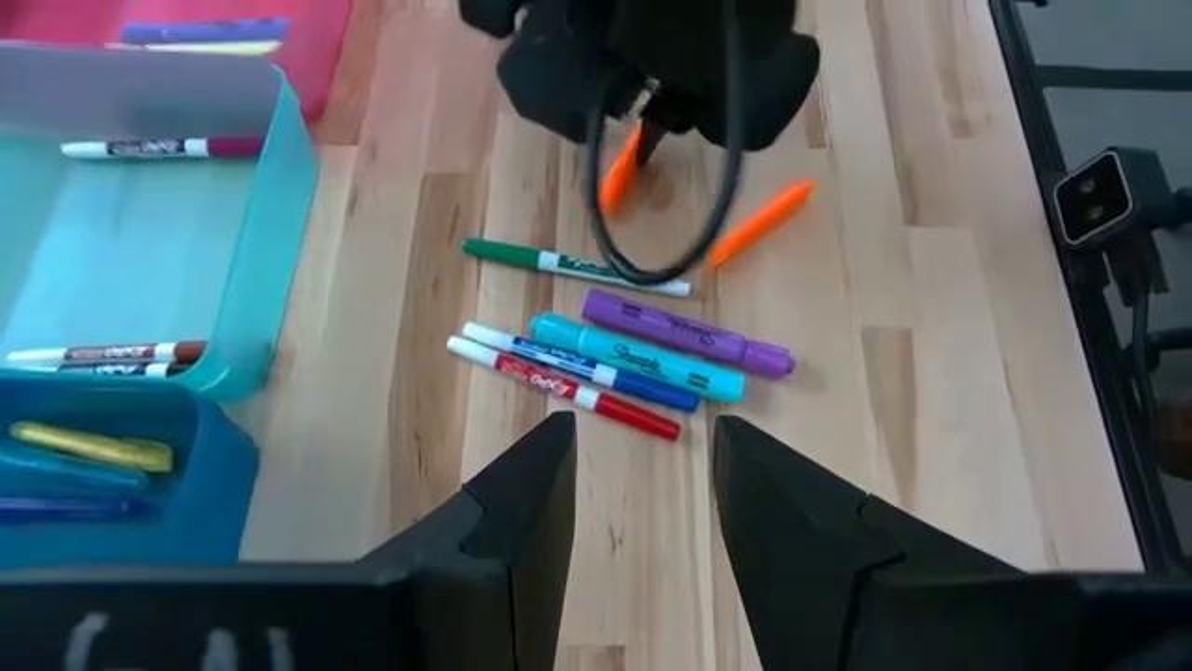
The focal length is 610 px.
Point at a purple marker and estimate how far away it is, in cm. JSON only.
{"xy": [693, 336], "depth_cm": 33.6}
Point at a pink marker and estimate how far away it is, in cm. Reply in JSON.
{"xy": [192, 148], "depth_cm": 37.2}
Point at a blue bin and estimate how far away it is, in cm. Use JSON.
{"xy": [200, 494], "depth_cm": 26.1}
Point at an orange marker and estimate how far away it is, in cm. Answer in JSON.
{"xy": [788, 202], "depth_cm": 37.4}
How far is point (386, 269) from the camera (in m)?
0.36
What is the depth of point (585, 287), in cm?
36.0
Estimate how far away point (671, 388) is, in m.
0.33
